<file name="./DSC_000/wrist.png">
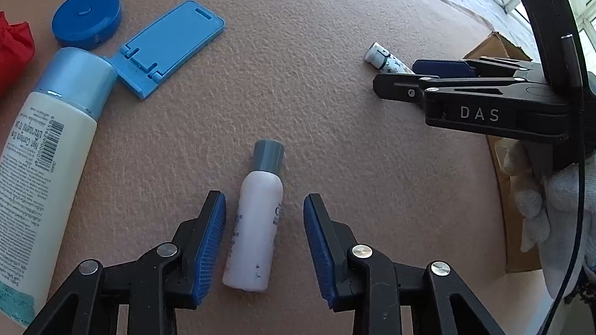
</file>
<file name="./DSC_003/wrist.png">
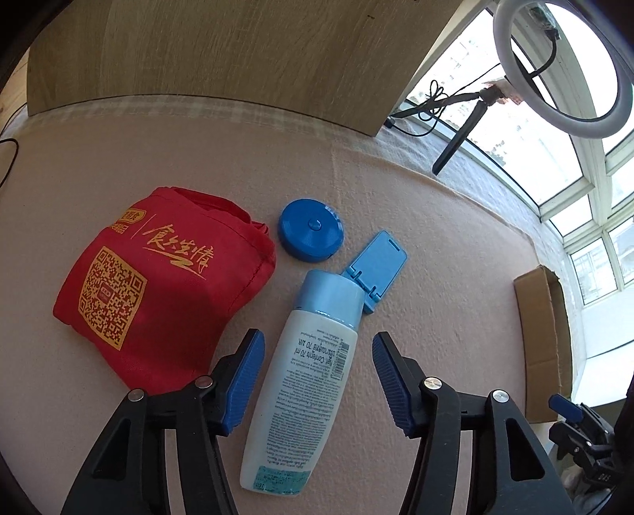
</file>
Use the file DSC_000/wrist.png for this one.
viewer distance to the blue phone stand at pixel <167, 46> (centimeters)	14.9
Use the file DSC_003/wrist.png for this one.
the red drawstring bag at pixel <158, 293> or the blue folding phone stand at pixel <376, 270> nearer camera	red drawstring bag
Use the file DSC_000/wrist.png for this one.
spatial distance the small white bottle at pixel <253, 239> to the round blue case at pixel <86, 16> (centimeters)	16.2
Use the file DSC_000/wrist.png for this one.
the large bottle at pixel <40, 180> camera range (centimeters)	8.3
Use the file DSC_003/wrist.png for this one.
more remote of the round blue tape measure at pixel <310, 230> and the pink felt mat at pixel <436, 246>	pink felt mat
